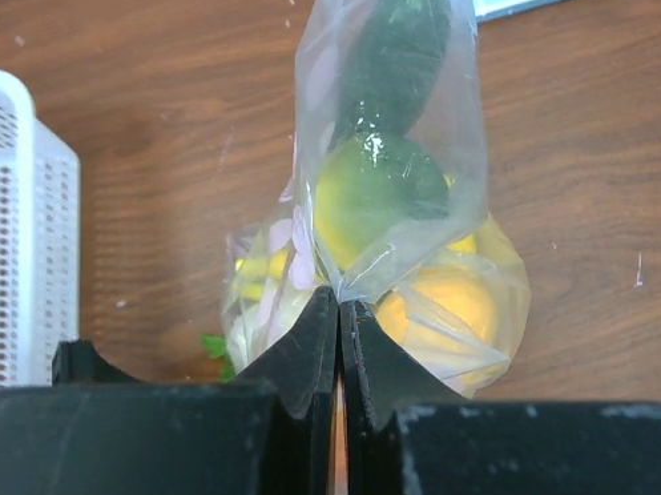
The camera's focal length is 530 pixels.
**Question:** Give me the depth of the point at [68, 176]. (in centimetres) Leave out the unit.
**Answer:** 44.3

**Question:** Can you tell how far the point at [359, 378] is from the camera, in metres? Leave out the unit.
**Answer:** 0.084

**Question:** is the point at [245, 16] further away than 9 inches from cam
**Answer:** Yes.

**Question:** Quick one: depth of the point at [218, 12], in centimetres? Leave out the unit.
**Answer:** 45.4

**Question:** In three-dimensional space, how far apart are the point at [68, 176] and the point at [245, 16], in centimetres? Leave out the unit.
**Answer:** 20.3

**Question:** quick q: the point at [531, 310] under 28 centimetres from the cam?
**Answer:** No.

